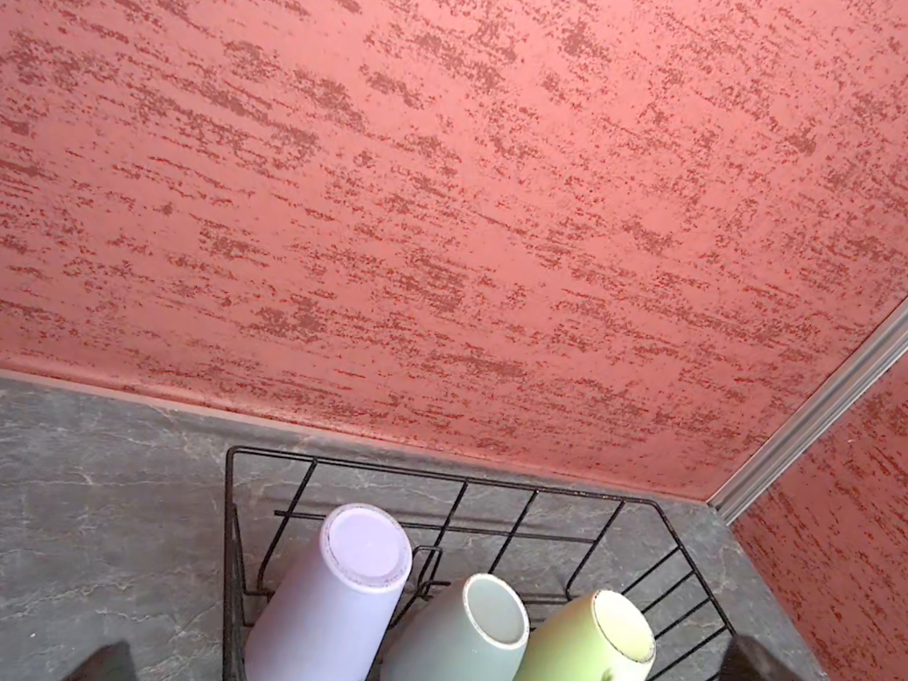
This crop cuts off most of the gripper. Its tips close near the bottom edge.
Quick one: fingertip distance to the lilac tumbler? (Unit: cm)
29.3 cm
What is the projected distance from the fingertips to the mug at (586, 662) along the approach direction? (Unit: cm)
22.2 cm
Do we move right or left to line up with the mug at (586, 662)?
right
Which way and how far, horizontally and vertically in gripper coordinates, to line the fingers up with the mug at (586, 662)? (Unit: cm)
right 11.8 cm, down 30.8 cm
